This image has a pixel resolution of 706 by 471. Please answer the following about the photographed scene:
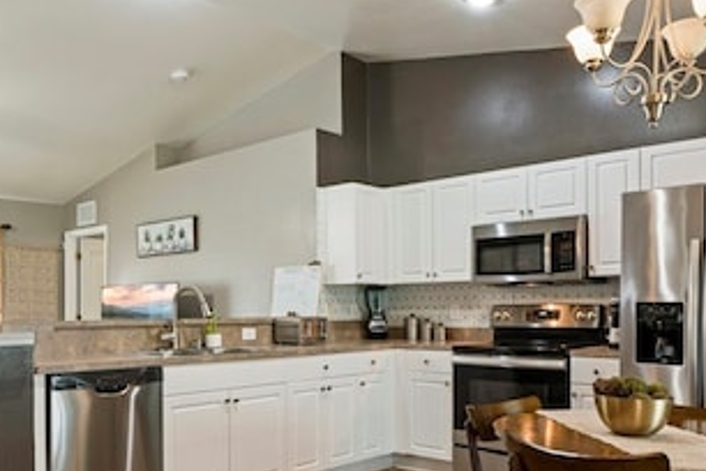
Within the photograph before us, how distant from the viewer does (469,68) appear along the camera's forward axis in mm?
5583

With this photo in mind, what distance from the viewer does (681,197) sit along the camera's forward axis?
3830 millimetres

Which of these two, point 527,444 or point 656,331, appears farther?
point 656,331

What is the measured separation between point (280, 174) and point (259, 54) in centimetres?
95

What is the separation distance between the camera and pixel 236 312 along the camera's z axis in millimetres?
5908

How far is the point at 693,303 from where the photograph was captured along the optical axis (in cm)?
370

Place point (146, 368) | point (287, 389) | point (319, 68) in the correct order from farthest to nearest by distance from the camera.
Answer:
point (319, 68) > point (287, 389) > point (146, 368)

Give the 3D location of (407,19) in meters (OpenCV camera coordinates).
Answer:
(0.31, -1.34, 4.69)

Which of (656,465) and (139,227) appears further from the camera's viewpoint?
(139,227)

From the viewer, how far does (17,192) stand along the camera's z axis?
24.1ft

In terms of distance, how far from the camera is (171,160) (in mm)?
6958

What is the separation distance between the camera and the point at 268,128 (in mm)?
6215

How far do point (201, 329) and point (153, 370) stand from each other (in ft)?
2.83

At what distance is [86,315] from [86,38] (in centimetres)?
386

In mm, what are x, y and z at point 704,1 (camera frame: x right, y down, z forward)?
(1044, -693, 2382)

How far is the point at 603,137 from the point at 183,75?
10.4 feet

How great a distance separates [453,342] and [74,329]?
2939 millimetres

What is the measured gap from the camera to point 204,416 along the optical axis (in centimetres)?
363

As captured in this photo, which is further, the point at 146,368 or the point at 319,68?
the point at 319,68

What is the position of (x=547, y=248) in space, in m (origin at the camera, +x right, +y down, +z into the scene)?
(1.22, 0.11, 4.72)

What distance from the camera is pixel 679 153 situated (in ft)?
14.4

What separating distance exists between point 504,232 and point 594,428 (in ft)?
8.37

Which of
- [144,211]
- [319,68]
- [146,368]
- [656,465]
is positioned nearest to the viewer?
[656,465]
